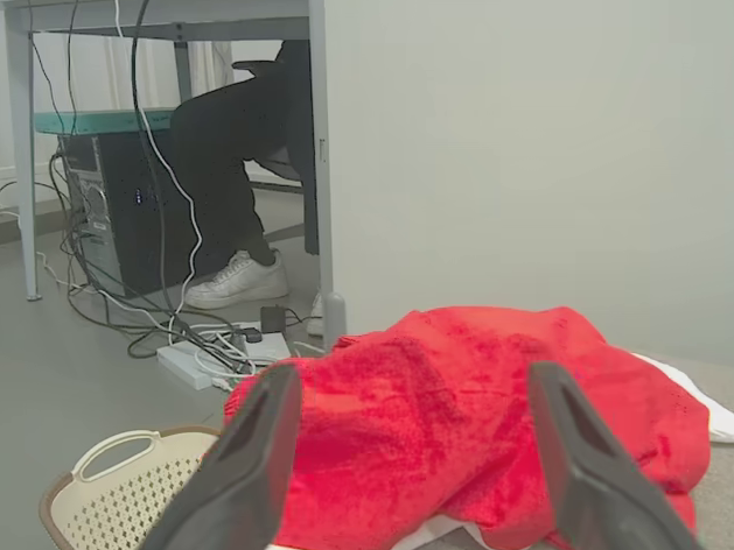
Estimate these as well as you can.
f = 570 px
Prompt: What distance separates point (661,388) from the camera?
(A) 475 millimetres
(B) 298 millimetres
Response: B

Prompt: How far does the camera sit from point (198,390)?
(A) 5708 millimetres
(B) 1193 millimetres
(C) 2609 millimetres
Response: B

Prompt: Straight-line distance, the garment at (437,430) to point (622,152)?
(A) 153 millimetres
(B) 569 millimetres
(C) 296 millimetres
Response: B

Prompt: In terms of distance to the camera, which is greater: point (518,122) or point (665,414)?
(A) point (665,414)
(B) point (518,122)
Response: B

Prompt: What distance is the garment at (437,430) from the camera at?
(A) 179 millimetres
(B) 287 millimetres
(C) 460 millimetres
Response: B

